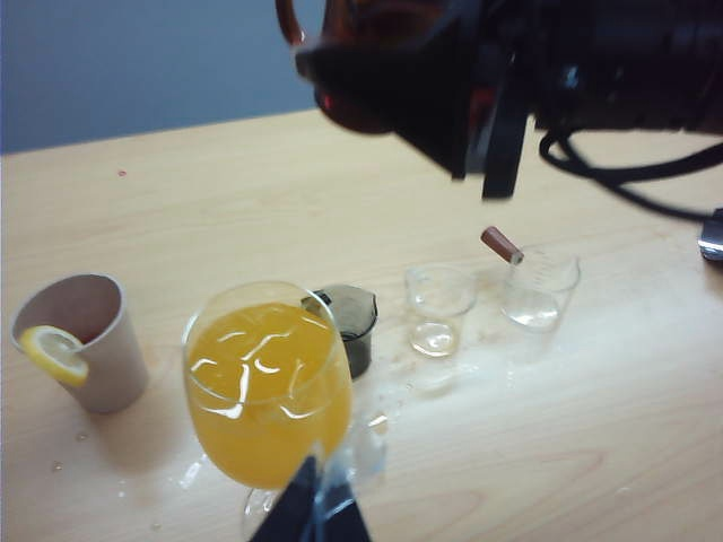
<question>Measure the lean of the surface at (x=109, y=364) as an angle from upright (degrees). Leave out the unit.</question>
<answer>7</answer>
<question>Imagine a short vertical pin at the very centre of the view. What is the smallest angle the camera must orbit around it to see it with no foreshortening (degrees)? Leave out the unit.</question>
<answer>46</answer>
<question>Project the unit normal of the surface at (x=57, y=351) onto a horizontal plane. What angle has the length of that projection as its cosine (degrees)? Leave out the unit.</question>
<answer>32</answer>
